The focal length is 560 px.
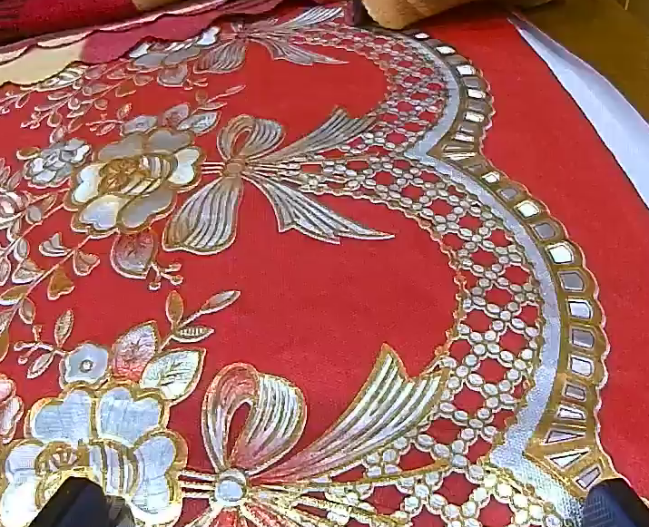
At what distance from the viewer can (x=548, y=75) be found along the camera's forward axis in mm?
228

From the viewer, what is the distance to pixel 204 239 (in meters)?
0.163

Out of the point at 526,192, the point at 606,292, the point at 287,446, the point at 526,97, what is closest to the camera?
the point at 287,446

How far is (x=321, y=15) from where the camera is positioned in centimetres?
26.8

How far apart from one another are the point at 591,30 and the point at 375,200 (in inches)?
7.63

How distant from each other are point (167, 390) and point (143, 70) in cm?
17.0

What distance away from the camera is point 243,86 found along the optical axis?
22.2cm

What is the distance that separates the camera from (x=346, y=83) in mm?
220

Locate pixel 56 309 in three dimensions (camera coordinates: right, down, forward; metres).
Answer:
(-0.077, 0.012, 0.148)

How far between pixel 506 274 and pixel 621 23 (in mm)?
229

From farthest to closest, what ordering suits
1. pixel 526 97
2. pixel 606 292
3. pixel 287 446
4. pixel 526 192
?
pixel 526 97
pixel 526 192
pixel 606 292
pixel 287 446

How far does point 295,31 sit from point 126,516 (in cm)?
22.7

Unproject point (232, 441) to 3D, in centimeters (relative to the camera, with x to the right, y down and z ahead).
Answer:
(-2.1, 4.0, 12.0)

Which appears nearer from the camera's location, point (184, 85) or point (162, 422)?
point (162, 422)

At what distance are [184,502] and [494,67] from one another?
0.212 metres

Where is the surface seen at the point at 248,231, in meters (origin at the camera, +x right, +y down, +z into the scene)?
(-0.022, -0.010, 0.164)

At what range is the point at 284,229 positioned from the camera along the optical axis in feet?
0.540

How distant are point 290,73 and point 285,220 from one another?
9.0cm

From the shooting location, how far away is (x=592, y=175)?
180mm

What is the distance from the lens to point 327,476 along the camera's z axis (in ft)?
0.375

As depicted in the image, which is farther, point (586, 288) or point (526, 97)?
point (526, 97)

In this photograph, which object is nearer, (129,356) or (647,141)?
(129,356)

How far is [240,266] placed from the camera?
155 millimetres
